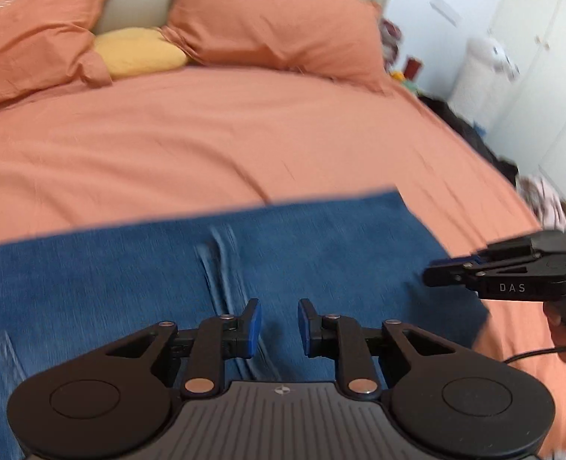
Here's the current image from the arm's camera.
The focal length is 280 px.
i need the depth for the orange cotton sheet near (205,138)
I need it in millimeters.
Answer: 367 millimeters.
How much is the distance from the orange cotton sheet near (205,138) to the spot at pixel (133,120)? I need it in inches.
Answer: 5.2 inches.
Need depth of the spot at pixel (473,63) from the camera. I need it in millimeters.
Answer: 926 millimeters.
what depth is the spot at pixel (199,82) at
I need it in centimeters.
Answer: 49.1 centimeters.
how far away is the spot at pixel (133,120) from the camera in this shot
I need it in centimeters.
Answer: 36.1 centimeters.
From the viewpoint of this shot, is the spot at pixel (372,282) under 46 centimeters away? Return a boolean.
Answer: True
